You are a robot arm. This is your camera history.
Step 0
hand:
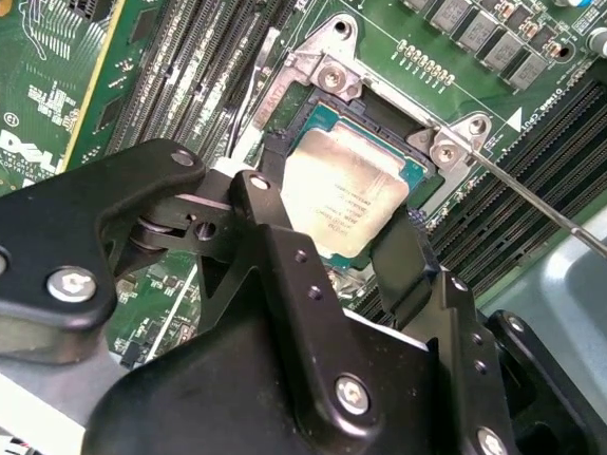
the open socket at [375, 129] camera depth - 14 cm
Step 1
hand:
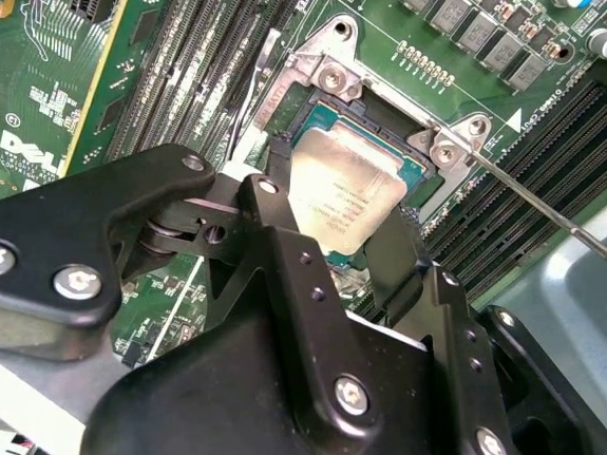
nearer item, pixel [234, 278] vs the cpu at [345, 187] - pixel [234, 278]
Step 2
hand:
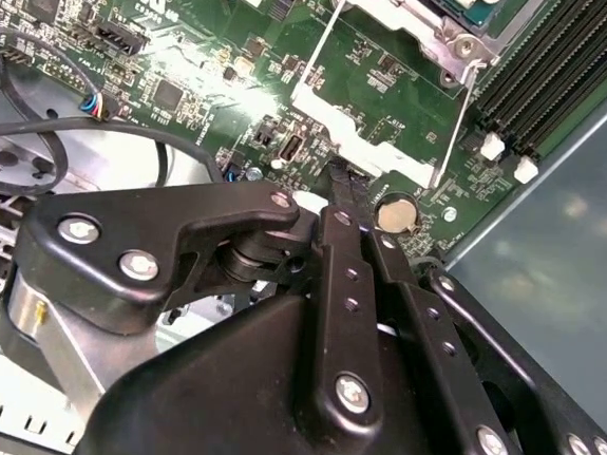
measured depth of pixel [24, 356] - 8 cm
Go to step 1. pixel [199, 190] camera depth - 10 cm
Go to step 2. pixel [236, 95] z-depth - 19 cm
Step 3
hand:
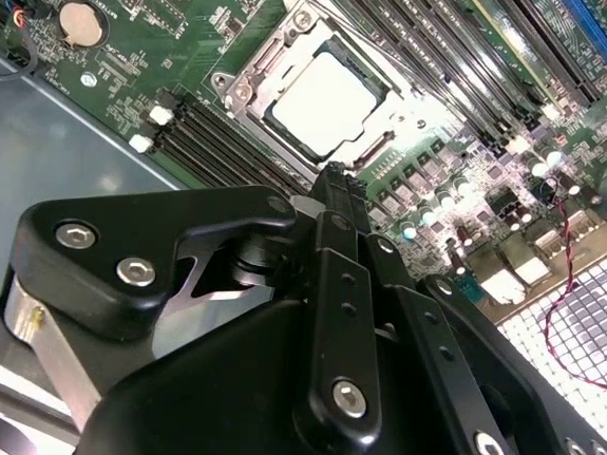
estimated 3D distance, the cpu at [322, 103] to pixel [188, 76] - 7 cm
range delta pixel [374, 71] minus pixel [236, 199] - 10 cm
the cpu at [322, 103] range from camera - 21 cm
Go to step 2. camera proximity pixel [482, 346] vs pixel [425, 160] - pixel [482, 346]
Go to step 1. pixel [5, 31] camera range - 13 cm
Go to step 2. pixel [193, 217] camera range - 9 cm
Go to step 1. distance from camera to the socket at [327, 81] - 13 cm
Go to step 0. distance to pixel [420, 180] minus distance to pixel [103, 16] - 2 cm
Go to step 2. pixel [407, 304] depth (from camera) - 10 cm
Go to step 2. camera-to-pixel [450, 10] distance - 16 cm
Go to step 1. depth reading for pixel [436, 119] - 14 cm
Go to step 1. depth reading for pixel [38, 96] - 14 cm
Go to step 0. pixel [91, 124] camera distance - 12 cm
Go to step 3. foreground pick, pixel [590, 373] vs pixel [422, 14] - pixel [422, 14]
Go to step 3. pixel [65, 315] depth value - 7 cm
